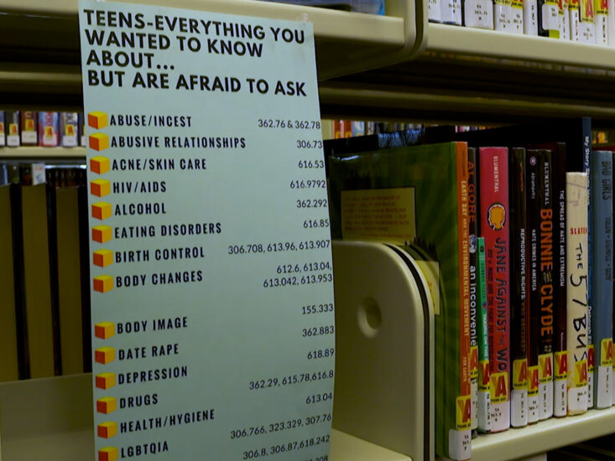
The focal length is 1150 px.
Prompt: The blue book spine located at column 601, row 277: how wide? A rough figure will do.
Response: 2 centimetres

Prompt: Compute the real length of the blue book spine located at column 601, row 277.
A: 24 centimetres
B: 12 centimetres
Response: A

Prompt: The blue book spine located at column 601, row 277 from the red book spine located at column 497, row 274, distance?
A: 5 centimetres
B: 7 centimetres
C: 15 centimetres
D: 10 centimetres
Response: C

Prompt: Depth reading at the white book spine located at column 578, row 293?
A: 217 centimetres
B: 464 centimetres
C: 102 centimetres
Response: C

